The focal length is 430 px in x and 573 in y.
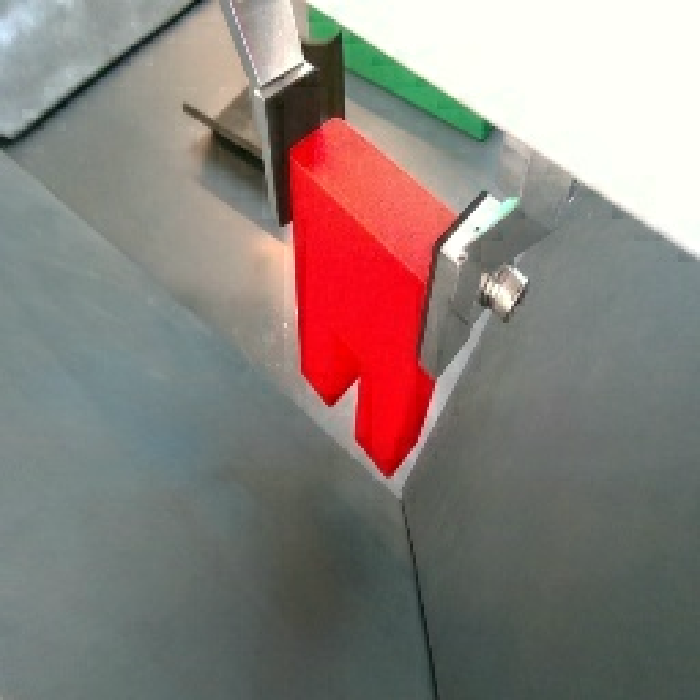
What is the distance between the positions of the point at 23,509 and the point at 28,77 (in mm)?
472

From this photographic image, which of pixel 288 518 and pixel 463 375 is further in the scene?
pixel 463 375

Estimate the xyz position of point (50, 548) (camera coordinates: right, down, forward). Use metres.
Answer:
(-0.103, 0.053, 0.150)

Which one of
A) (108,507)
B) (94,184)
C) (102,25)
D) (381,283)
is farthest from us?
(102,25)

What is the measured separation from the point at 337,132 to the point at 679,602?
162mm

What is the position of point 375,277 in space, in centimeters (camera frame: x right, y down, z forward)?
(1.1, -1.8, 13.9)

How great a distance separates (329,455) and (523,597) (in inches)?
5.21

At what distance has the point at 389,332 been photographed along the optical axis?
148mm

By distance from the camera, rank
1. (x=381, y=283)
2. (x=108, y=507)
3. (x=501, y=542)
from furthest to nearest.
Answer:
(x=501, y=542) → (x=108, y=507) → (x=381, y=283)

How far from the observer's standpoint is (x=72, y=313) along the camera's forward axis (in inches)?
10.46

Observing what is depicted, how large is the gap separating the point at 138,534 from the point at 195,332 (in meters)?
0.163

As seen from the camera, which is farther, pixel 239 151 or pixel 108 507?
pixel 239 151

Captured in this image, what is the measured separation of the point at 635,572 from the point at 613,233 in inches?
7.43

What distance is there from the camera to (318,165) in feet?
0.479

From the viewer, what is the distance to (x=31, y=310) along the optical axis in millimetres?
250

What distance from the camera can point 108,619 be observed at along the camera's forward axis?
14.1 cm

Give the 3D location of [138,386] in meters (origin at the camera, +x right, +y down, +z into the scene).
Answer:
(-0.115, 0.016, 0.239)

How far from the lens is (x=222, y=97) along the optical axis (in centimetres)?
47.6

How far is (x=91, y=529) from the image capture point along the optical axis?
16.2cm

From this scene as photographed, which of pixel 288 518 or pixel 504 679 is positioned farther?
pixel 288 518

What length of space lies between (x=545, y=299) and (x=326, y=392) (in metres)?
0.164

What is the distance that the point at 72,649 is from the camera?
0.426ft

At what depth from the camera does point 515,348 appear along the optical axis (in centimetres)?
27.6
